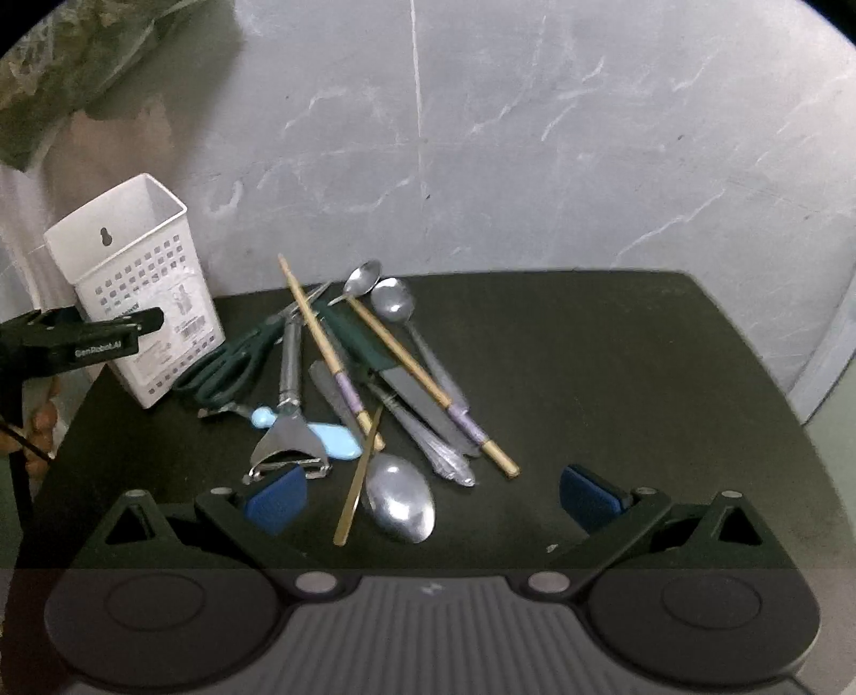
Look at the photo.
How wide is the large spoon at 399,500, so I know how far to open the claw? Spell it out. four centimetres
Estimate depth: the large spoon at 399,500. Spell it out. twenty centimetres
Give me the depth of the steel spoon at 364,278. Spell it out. thirty-seven centimetres
